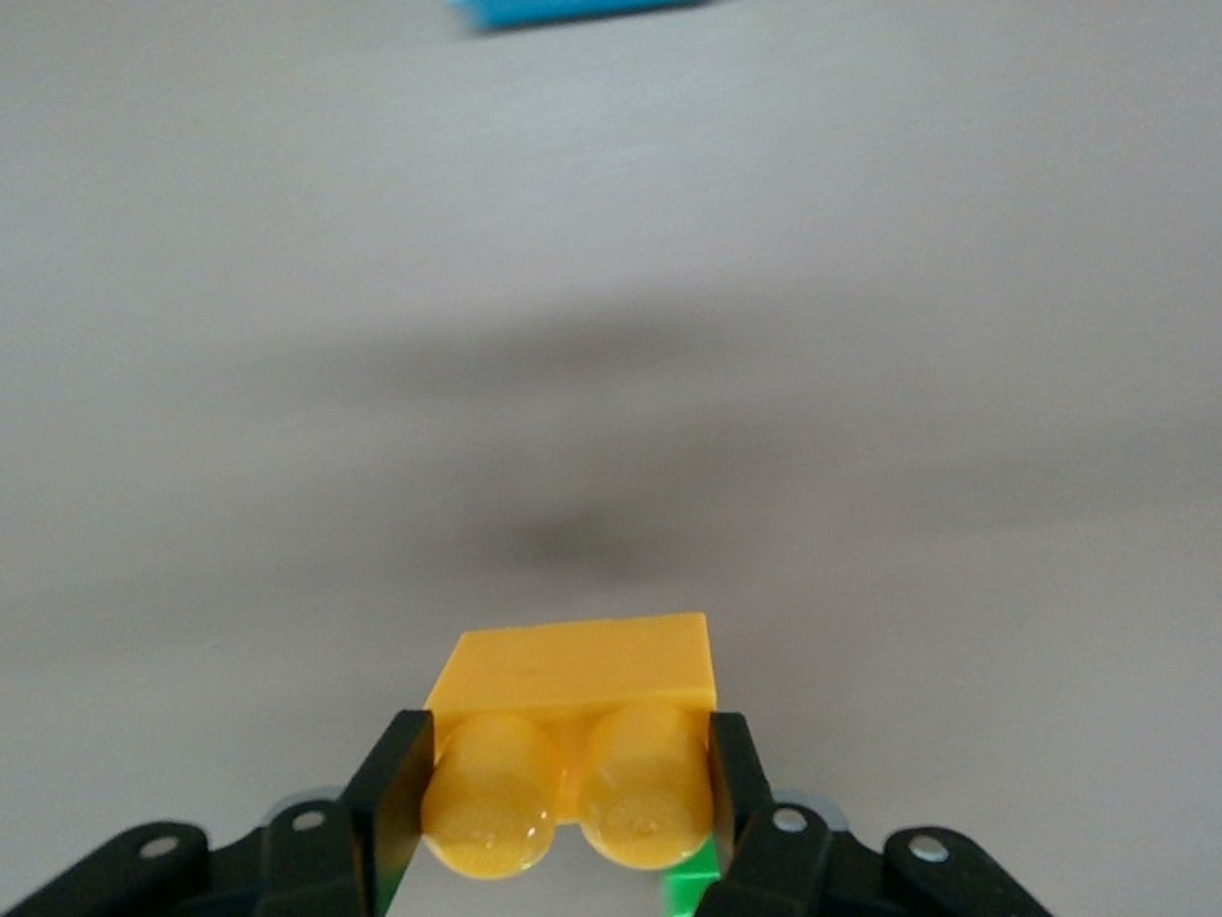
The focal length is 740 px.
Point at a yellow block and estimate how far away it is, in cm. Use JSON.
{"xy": [566, 721], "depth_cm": 14.8}
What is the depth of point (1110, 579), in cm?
36.2
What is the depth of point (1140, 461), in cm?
34.3
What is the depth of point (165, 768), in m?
0.375
